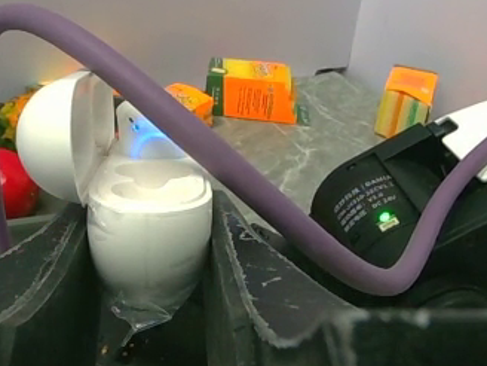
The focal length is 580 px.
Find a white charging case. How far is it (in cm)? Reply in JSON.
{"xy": [146, 194], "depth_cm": 11.1}
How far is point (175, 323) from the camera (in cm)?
21.5
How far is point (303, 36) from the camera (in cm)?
102.3
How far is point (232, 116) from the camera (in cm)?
88.3
